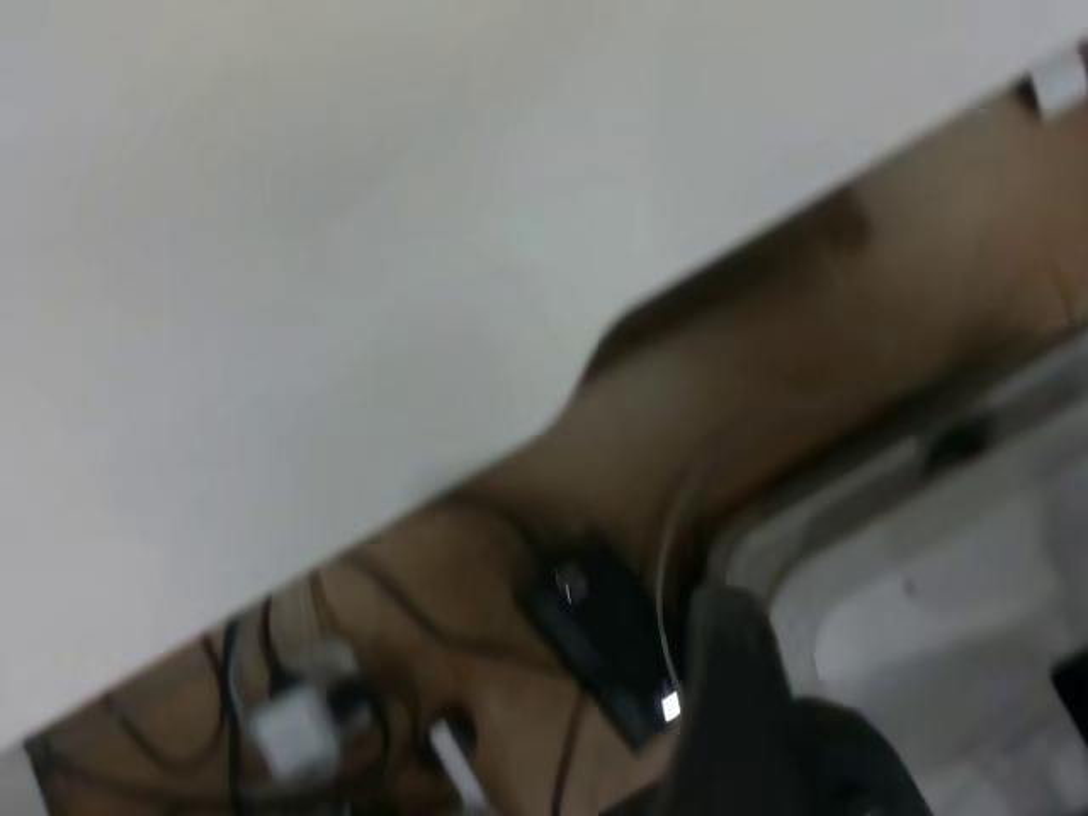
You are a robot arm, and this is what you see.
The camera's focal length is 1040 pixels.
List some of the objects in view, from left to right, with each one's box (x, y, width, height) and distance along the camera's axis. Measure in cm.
- black cable: [104, 638, 124, 137], 113.4 cm
- white power adapter: [250, 683, 90, 97], 117.0 cm
- black cable: [343, 552, 227, 126], 118.0 cm
- black cable: [348, 690, 45, 106], 117.3 cm
- black cable: [551, 690, 35, 126], 117.9 cm

